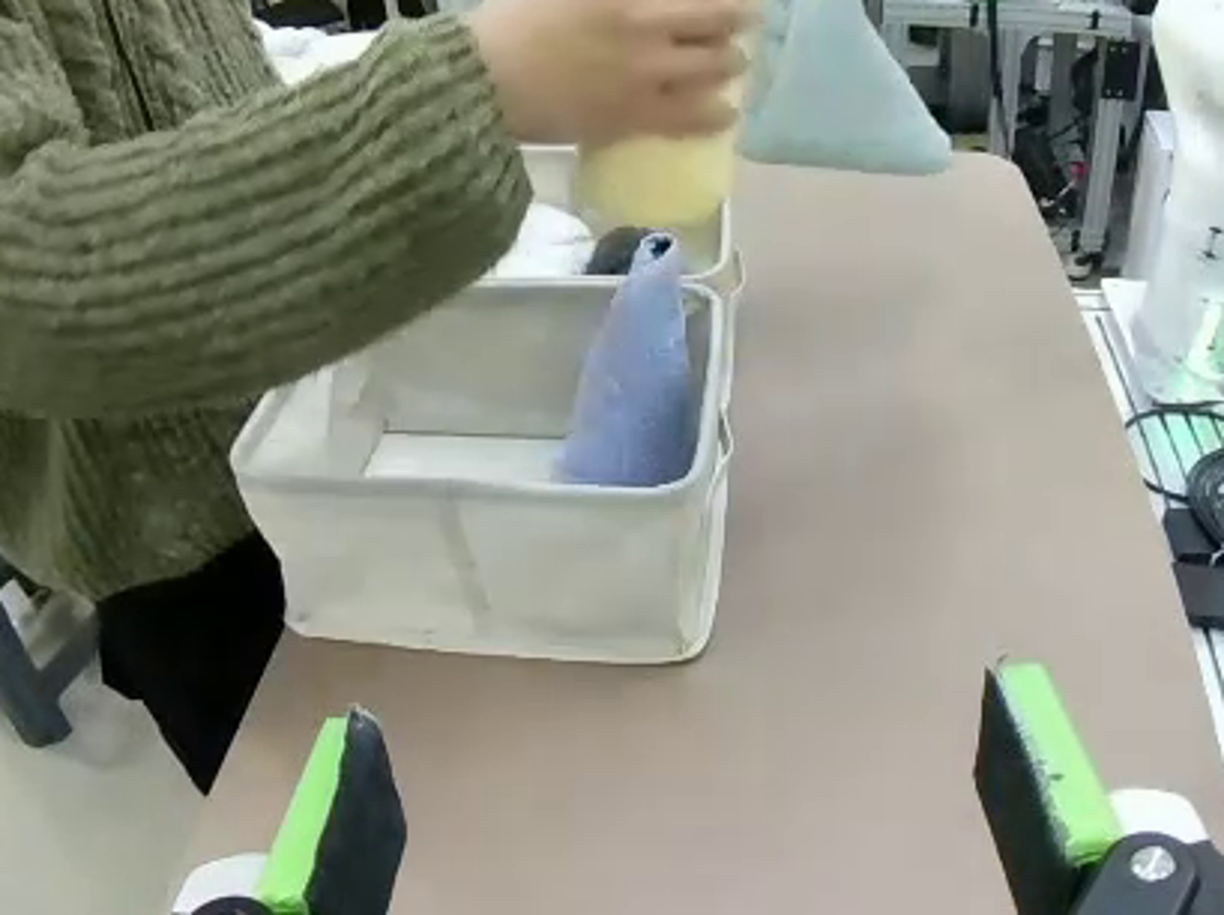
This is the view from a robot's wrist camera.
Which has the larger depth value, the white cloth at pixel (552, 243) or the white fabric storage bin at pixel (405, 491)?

the white cloth

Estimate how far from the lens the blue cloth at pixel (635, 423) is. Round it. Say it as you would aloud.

sixty-six centimetres

